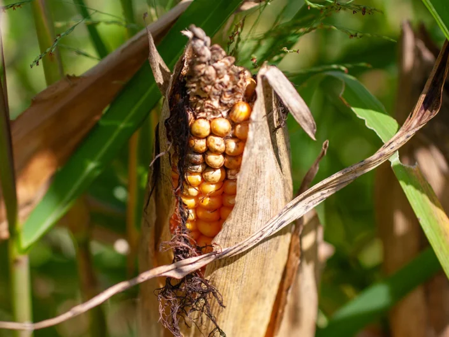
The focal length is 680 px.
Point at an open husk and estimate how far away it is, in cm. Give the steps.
Location: (245, 214)
Opposite edges: (214, 329), (263, 66)
Span in the image = √((263 − 214)² + (329 − 66)²) = 268 px
Physical span ≈ 11.8 cm
Distance from the camera = focal length × physical span / span in the image = 680 × 11.8 / 268 = 29.9 cm
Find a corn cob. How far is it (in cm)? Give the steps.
Location: (210, 141)
Opposite edges: (199, 251), (220, 47)
Span in the image = √((220 − 199)² + (251 − 47)²) = 205 px
Physical span ≈ 8.5 cm
Distance from the camera = focal length × physical span / span in the image = 680 × 8.5 / 205 = 28.2 cm
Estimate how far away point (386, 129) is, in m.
0.344
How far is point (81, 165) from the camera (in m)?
0.357
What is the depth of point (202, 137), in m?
0.283
